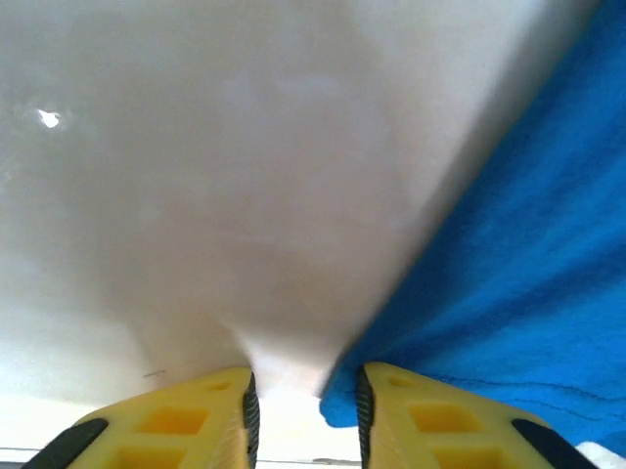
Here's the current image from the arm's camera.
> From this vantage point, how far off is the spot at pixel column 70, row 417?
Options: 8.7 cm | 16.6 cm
8.7 cm
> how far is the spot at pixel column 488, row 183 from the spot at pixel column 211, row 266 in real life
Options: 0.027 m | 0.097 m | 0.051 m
0.051 m
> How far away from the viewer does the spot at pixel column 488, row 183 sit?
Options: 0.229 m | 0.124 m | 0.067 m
0.067 m
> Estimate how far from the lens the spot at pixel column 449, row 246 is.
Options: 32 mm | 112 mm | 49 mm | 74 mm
74 mm
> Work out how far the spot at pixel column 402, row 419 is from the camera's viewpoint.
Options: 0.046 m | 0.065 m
0.065 m
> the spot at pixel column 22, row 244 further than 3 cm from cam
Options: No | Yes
Yes
